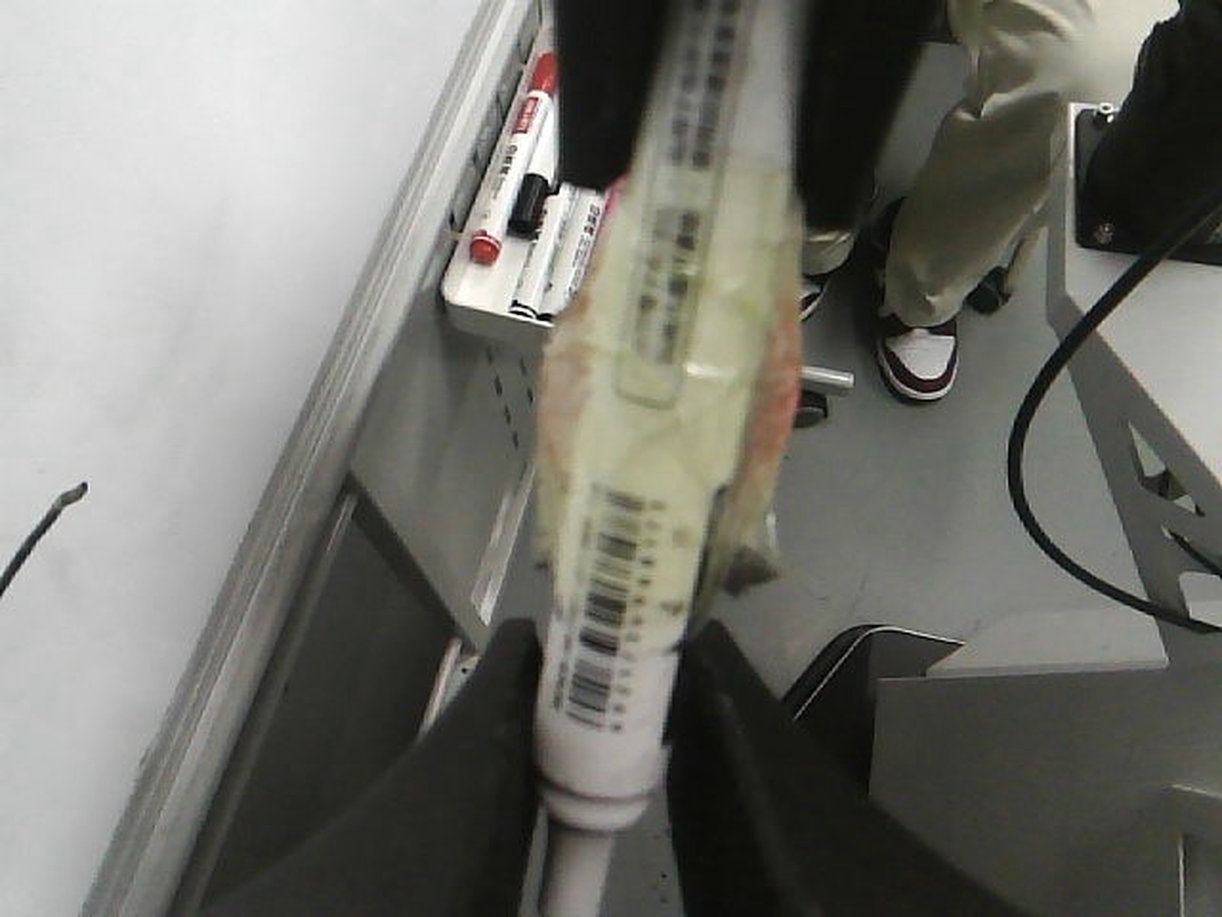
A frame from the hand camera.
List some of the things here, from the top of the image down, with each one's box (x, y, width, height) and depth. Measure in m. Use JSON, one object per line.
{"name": "white marker tray", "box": [441, 36, 111, 317], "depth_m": 0.473}
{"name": "brown sneaker", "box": [876, 315, 83, 86], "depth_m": 1.172}

